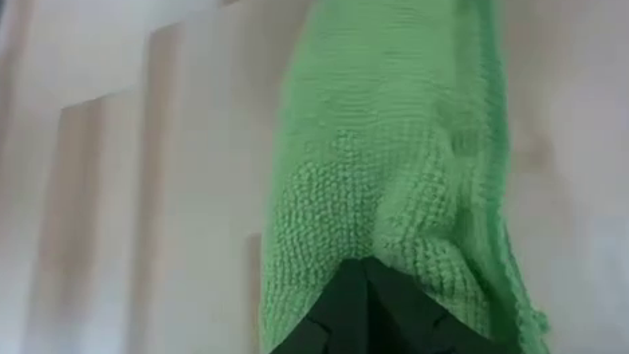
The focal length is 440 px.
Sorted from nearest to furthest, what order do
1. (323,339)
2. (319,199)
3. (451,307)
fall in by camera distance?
(323,339) < (451,307) < (319,199)

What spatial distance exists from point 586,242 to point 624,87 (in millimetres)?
41

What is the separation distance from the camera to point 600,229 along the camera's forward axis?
98 millimetres

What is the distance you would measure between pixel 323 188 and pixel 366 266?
0.028 meters

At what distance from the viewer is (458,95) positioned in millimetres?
126

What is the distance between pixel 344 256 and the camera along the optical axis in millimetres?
108

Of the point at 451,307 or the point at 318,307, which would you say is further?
the point at 451,307

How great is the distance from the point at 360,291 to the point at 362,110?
0.197 ft

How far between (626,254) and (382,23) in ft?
0.301

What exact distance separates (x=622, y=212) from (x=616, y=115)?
0.082ft

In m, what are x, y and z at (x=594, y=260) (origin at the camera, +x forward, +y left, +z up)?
(0.096, -0.064, -0.019)

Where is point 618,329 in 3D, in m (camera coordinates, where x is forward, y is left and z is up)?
(0.090, -0.065, -0.033)

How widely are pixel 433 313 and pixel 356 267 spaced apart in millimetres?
27

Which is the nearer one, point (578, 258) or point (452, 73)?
point (578, 258)

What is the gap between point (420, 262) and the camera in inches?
3.95

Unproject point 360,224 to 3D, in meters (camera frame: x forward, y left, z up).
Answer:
(0.112, -0.012, -0.013)

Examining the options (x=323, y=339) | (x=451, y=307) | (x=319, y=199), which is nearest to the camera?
(x=323, y=339)

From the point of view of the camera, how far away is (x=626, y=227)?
9.6 cm

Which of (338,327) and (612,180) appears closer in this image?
(338,327)

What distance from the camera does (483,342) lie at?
0.064 m

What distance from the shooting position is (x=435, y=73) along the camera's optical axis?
128 millimetres

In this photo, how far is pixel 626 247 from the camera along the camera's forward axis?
95 mm

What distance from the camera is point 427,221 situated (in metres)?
0.107
